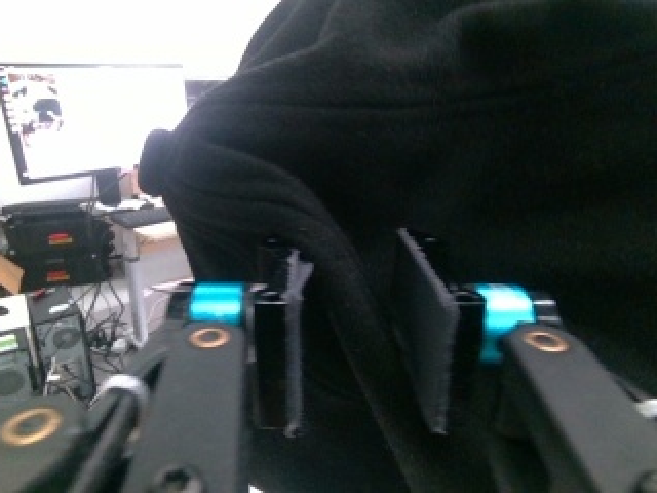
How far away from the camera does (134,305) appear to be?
175.1 cm

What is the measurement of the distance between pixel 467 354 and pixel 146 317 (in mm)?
1862

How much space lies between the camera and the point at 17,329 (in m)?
1.295

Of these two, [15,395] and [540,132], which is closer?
[540,132]

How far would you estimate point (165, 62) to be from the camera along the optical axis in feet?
5.172

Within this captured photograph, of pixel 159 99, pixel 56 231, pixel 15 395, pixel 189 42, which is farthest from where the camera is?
pixel 189 42

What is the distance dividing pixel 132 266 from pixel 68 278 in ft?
3.287

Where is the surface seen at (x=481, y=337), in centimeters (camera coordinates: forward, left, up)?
(8.1, -2.7, -1.6)

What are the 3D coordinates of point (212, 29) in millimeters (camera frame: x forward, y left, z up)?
(2822, 748, 1394)

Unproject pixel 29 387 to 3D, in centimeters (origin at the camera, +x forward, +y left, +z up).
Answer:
(125.8, 87.8, -41.4)

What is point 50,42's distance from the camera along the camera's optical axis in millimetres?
2364

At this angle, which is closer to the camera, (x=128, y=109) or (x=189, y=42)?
(x=128, y=109)

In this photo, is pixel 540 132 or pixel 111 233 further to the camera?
pixel 111 233

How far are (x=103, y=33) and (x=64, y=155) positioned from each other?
1.485m

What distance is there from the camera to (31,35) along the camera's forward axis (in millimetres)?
2311

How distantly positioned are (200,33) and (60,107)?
167.9 centimetres

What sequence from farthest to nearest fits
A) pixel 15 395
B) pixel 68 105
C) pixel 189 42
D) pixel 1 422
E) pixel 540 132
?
1. pixel 189 42
2. pixel 68 105
3. pixel 15 395
4. pixel 540 132
5. pixel 1 422

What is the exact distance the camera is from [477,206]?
134mm

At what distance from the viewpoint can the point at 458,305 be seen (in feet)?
0.263

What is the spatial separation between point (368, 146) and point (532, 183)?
0.047 m

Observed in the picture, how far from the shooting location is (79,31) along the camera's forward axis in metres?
2.426

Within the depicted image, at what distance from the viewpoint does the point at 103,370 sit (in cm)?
170.5

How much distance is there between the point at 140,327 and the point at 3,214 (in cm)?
119.6
